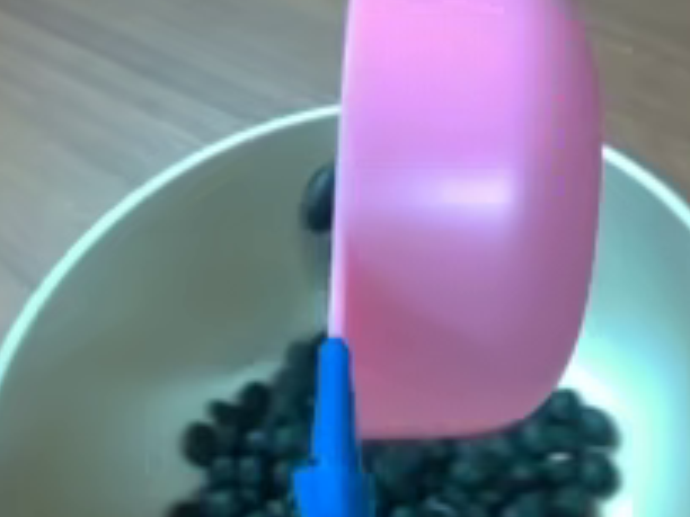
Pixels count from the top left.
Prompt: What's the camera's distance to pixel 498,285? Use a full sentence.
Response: From the lens, pixel 498,285 is about 5.6 inches away.

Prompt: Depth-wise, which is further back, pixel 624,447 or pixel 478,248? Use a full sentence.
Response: Of the two, pixel 624,447 and pixel 478,248, the farther is pixel 624,447.

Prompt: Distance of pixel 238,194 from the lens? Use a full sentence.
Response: Judging by eye, pixel 238,194 is 10.7 inches from the camera.

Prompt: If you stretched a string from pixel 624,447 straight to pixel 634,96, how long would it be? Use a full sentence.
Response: The distance separating pixel 624,447 and pixel 634,96 is roughly 6.0 inches.

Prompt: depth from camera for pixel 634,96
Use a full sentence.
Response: The range from the camera to pixel 634,96 is 14.7 inches.

